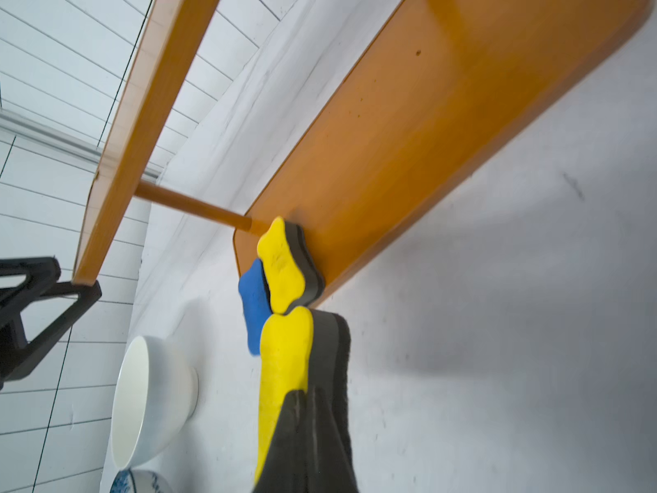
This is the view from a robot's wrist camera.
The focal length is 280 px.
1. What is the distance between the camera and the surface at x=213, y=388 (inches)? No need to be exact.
11 in
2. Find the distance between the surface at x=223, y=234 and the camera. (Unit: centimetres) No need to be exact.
35 cm
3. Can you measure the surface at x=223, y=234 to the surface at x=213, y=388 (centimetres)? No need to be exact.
17 cm
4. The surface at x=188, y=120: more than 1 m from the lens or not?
no
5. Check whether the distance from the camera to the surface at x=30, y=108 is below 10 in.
no
